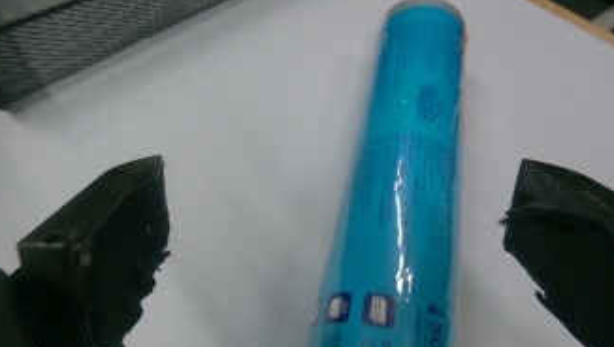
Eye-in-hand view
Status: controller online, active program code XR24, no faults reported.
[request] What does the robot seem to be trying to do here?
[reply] Pick up the blue tube
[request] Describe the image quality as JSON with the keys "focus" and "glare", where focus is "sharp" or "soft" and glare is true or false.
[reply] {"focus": "soft", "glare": true}
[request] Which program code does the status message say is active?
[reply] XR24
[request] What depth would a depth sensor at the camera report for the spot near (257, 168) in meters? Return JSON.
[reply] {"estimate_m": 0.253}
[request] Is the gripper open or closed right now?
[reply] Open
